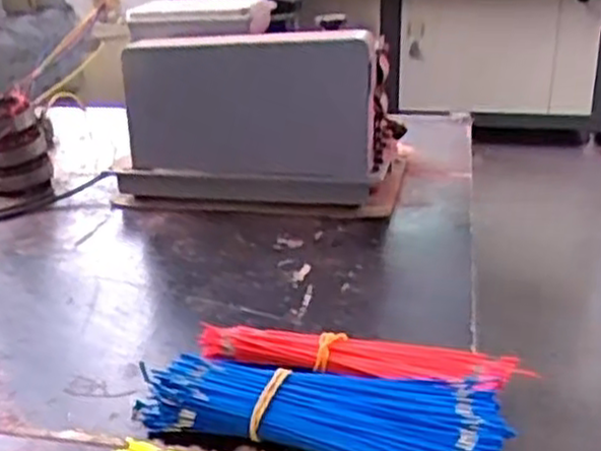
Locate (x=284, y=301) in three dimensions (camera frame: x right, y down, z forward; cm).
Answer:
(-1.5, 7.0, 72.3)

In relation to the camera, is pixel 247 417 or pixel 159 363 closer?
pixel 247 417

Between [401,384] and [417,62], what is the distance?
7.530 feet

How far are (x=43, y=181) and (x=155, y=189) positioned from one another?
0.19 meters

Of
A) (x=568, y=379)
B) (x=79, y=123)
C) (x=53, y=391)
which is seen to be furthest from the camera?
(x=568, y=379)

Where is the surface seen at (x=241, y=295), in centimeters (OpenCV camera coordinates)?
(-5.6, 6.6, 73.7)

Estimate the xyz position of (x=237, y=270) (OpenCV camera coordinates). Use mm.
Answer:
(-65, 46, 791)

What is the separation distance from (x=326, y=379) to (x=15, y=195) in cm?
64.4

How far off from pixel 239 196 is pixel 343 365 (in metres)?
0.38

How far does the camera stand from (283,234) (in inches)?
33.94

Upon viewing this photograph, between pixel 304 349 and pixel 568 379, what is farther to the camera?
pixel 568 379

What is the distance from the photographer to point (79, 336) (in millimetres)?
677

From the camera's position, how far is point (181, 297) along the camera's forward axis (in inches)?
29.23

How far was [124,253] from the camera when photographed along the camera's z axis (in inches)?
33.18

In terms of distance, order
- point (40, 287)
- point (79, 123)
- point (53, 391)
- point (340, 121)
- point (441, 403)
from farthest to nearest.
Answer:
point (79, 123) → point (340, 121) → point (40, 287) → point (53, 391) → point (441, 403)

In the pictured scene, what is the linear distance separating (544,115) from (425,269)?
2.16m

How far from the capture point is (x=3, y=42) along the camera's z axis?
2322mm

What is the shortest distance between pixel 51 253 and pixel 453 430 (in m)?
0.52

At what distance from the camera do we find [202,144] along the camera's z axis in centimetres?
113.0

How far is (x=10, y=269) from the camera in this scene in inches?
32.10

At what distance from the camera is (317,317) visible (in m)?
0.68

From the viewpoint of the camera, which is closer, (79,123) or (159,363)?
(159,363)

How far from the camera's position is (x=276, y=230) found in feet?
2.87
